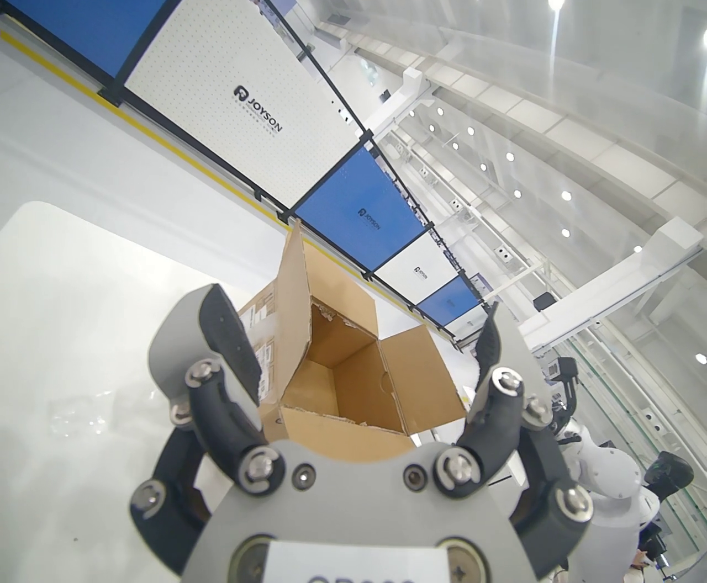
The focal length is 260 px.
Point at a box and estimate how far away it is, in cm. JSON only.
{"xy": [330, 379], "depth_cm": 65.4}
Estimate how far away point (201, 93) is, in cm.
178.4
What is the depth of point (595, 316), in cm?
558.1
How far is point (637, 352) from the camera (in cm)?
684.0
